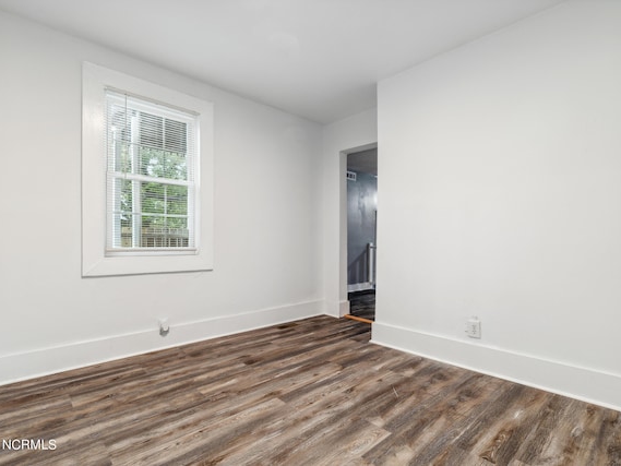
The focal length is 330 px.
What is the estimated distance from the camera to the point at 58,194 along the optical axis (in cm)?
247

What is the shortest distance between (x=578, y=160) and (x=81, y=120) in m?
3.60

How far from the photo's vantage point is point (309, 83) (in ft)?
10.9

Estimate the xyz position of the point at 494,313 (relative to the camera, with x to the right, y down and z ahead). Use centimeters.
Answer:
(140, 61, 250)

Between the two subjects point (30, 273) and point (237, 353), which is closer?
point (30, 273)

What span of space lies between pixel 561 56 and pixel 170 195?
10.7ft

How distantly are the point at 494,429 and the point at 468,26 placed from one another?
2681 millimetres

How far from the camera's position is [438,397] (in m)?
2.08

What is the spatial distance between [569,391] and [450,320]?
2.78ft

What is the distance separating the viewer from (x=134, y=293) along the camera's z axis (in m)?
2.84

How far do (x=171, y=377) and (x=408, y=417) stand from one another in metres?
1.65

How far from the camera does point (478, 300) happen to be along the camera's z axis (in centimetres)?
259

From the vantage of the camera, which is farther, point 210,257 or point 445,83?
point 210,257

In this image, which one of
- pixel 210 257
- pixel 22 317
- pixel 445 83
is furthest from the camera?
pixel 210 257

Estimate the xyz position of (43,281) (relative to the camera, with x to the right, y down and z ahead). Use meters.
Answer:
(-1.97, 0.35, 2.40)

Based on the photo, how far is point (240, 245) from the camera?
360 cm

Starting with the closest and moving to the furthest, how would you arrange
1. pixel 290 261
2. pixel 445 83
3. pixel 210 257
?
pixel 445 83
pixel 210 257
pixel 290 261

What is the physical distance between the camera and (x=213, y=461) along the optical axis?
1464 millimetres

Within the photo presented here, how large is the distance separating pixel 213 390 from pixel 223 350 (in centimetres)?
78

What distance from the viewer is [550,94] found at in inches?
89.4

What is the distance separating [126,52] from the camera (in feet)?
9.18

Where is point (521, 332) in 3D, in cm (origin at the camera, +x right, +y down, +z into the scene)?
(151, 71, 237)
